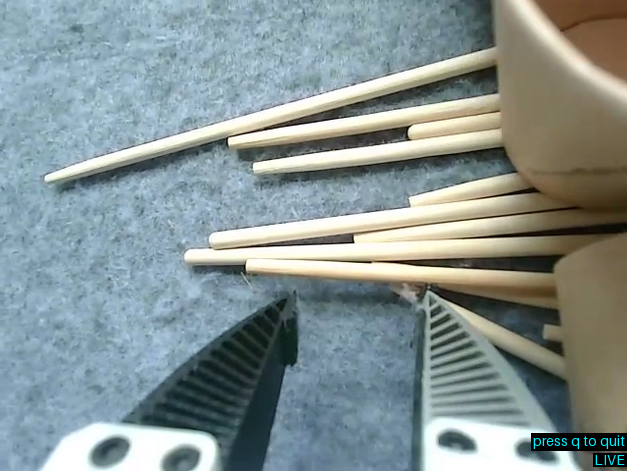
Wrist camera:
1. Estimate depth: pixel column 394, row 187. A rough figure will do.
It's roughly 14 centimeters from the lens.
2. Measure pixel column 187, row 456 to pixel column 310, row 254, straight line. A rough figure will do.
~8 centimeters
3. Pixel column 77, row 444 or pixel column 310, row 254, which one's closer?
It's pixel column 77, row 444.
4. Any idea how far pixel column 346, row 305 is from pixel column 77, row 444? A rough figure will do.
It's about 9 centimeters.
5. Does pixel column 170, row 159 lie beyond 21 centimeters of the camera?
Nope
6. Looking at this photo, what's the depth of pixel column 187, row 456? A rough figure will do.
7 centimeters or so.
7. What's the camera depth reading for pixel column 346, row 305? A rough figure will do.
Maybe 14 centimeters.
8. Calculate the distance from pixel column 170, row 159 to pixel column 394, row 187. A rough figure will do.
approx 8 centimeters
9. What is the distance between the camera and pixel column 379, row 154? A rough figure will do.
The depth is 14 centimeters.
